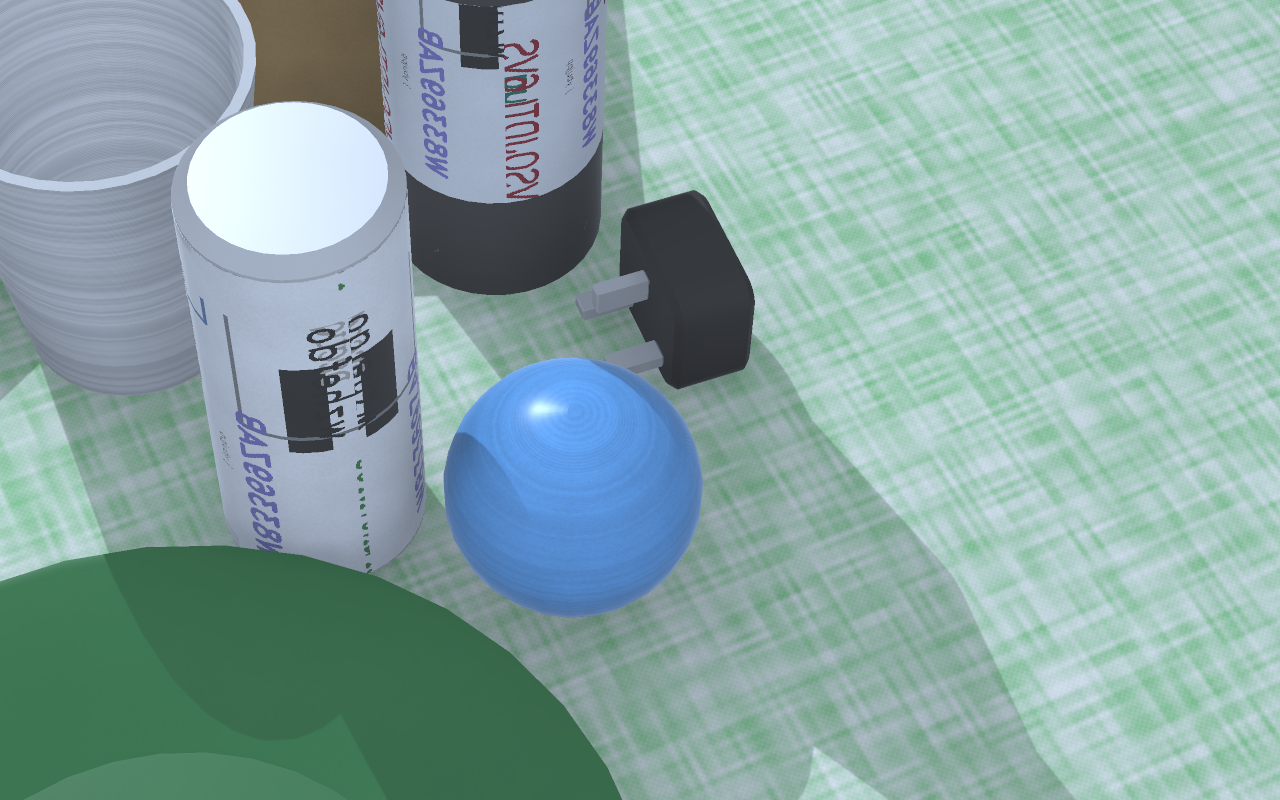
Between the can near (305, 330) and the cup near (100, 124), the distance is 15.6 centimetres.
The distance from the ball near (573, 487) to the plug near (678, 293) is 8.4 centimetres.
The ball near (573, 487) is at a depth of 65.1 centimetres.
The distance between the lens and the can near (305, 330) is 61.2 centimetres.
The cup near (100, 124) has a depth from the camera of 73.7 centimetres.
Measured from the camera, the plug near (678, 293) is 71.5 centimetres away.
